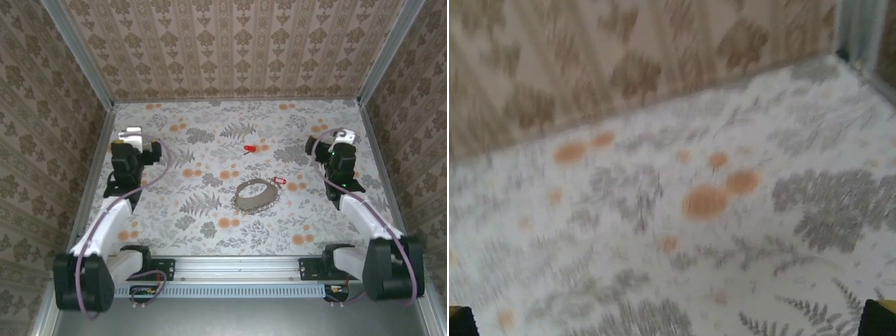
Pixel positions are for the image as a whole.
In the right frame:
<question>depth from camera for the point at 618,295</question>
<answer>approx. 12.2 inches</answer>
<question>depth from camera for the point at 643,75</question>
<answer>approx. 19.7 inches</answer>
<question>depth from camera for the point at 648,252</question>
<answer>approx. 13.1 inches</answer>
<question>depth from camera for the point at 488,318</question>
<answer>approx. 12.4 inches</answer>
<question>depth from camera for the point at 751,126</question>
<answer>approx. 16.7 inches</answer>
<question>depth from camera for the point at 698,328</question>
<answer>approx. 10.9 inches</answer>
